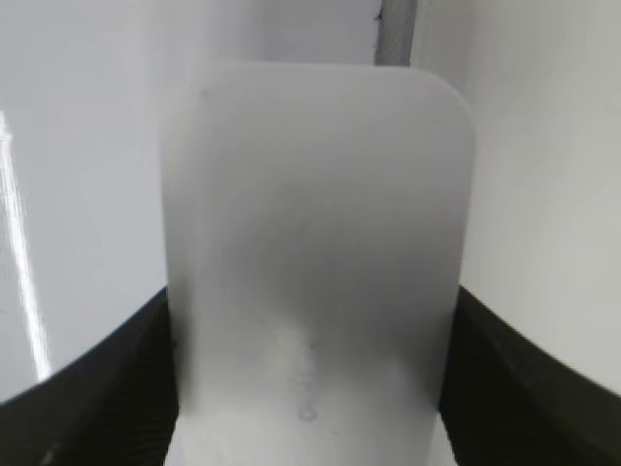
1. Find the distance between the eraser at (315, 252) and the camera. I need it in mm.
97 mm
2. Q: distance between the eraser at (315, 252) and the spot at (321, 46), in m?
0.121 m
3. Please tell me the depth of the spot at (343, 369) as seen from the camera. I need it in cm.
10.6 cm
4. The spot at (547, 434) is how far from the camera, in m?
0.067 m
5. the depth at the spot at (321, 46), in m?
0.192 m
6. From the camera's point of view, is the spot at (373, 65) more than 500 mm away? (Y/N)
N
